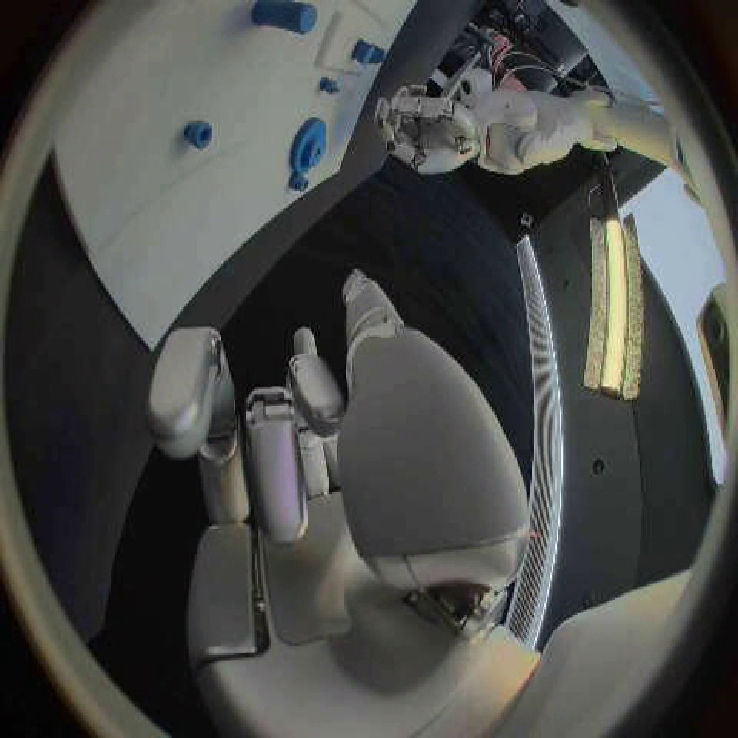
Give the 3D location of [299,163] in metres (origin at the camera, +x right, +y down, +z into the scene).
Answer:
(-0.077, -0.198, 0.196)

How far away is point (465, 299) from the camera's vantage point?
116.8 centimetres

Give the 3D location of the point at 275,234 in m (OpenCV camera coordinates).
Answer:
(-0.142, -0.175, 0.293)

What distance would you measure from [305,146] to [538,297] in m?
2.355

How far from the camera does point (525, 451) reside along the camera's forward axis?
110.3cm

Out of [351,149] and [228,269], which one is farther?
[351,149]

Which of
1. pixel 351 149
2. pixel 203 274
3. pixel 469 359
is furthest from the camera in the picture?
pixel 469 359

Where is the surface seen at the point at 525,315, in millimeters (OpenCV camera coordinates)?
(1548, -409, 1615)

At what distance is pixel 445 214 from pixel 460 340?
0.938m

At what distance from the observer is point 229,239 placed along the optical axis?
0.604 feet

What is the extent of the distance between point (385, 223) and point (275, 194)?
980mm

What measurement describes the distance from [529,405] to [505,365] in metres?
0.383

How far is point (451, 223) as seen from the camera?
1391 millimetres

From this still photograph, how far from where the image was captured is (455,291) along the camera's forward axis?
1.142 metres

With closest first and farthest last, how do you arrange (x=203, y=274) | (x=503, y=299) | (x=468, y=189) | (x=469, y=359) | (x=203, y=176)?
(x=203, y=176)
(x=203, y=274)
(x=469, y=359)
(x=503, y=299)
(x=468, y=189)

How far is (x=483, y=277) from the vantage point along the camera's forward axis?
4.510ft

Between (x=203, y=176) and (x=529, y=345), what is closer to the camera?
(x=203, y=176)

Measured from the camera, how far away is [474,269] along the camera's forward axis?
133.8 cm

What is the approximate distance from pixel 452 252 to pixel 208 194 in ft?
4.776

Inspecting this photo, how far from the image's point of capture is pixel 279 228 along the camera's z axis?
289mm

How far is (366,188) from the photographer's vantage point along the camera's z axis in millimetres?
1071

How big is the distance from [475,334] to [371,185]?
38.26 inches
